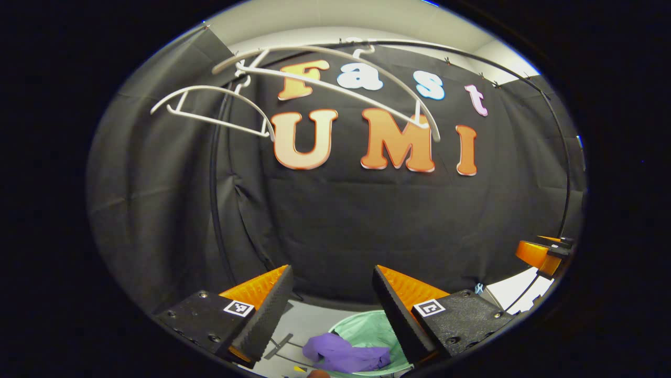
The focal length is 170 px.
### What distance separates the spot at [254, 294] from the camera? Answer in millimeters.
85 mm from the camera.

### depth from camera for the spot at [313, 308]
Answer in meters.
The spot at [313, 308] sits about 0.874 m away.

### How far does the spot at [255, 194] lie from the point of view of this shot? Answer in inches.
The spot at [255, 194] sits about 31.0 in away.

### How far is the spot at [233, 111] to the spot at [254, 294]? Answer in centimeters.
~102.1 cm

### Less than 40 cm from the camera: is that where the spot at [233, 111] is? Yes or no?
no

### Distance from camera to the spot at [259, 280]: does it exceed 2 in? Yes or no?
yes

